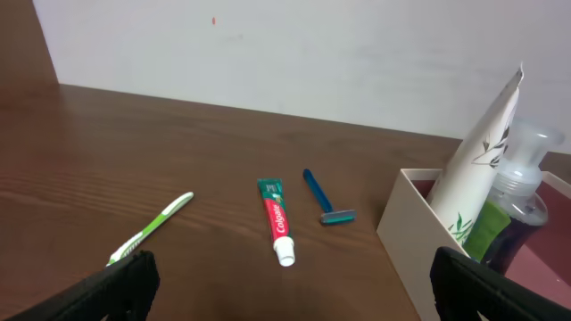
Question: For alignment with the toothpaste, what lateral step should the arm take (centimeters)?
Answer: It's 1.1 cm to the left.

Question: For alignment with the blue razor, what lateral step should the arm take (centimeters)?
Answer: It's 4.6 cm to the right.

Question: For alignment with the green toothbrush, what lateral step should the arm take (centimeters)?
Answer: It's 14.6 cm to the left.

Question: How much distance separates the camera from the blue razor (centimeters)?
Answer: Close to 38.1 cm.

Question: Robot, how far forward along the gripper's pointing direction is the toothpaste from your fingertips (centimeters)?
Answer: Approx. 18.6 cm.

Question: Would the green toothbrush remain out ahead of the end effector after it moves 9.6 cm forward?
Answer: yes

